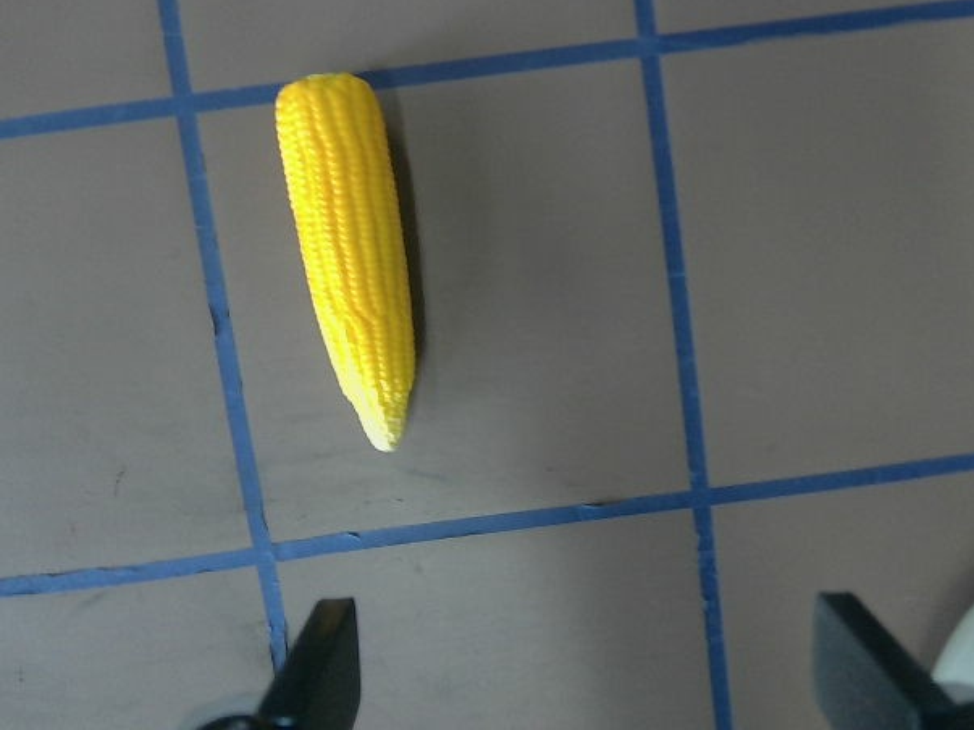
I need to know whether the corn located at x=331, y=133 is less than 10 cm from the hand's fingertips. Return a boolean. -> false
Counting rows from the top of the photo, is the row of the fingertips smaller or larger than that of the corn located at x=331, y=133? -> larger
